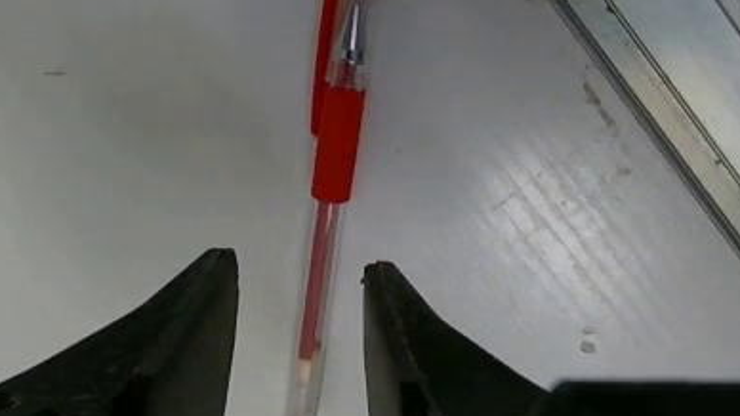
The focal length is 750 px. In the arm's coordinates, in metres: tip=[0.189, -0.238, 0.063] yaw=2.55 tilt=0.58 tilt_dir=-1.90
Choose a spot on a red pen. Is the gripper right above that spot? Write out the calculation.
Red pen: at (336, 115)
Spot straight below the gripper: (335, 197)
Offset right in the picture ~ 0.000 m
Offset up in the picture ~ 0.022 m
Picture right, in the arm's axes = (cos(yaw), sin(yaw)) = (cos(2.55), sin(2.55)) = (-0.830, 0.558)
Picture up, in the arm's axes = (-sin(yaw), cos(yaw)) = (-0.558, -0.830)
Move = offset right * picture right + offset up * picture up = 0.000 * (-0.830, 0.558) + 0.022 * (-0.558, -0.830) = (-0.012, -0.018) m
New position = tip + move = (0.189, -0.238) + (-0.012, -0.018) = (0.177, -0.256) m
Length of the move = sqrt((-0.012)**2 + (-0.018)**2) = 0.022 m
Lined up (within 0.02 m)? 0.022 >= 0.02, so no
